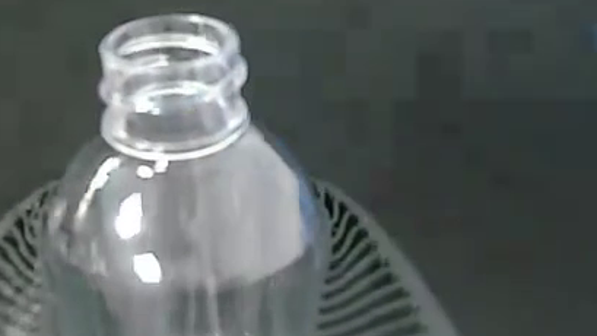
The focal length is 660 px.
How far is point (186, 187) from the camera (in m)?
0.124
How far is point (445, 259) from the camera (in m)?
0.288
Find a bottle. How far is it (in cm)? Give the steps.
Position in the image: (189, 238)
Opposite edges: (45, 232), (327, 232)
Span in the image = 327 - 45 = 282 px
Physical span ≈ 5.5 cm
Distance from the camera = focal length · physical span / span in the image = 660 · 5.5 / 282 = 12.9 cm
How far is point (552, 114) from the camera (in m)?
0.316
